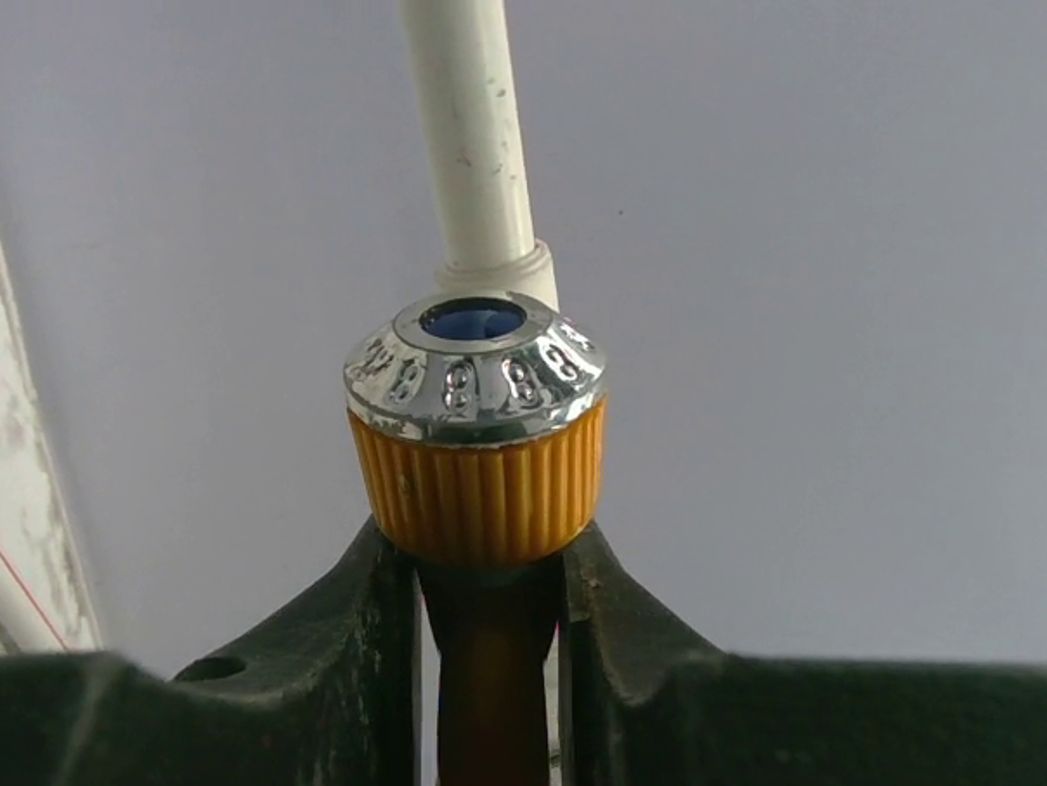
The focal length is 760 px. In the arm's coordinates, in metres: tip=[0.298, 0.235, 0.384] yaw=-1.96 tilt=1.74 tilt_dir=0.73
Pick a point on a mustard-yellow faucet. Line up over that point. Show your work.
Mustard-yellow faucet: at (475, 464)
Where the gripper would land: left of the picture
Offset right in the picture ≈ 0.000 m
Offset up in the picture ≈ -0.054 m
Picture right, in the arm's axes = (cos(yaw), sin(yaw)) = (cos(-1.96), sin(-1.96)) = (-0.379, -0.925)
Picture up, in the arm's axes = (-sin(yaw), cos(yaw)) = (0.925, -0.379)
Move = offset right * picture right + offset up * picture up = 0.000 * (-0.379, -0.925) + (-0.054) * (0.925, -0.379) = (-0.050, 0.020) m
Target = tip + move = (0.298, 0.235) + (-0.050, 0.020) = (0.248, 0.255) m
Length of the move = sqrt((-0.050)^2 + 0.020^2) = 0.054 m
Lined up before the move (within 0.02 m)? 0.054 >= 0.02, so no
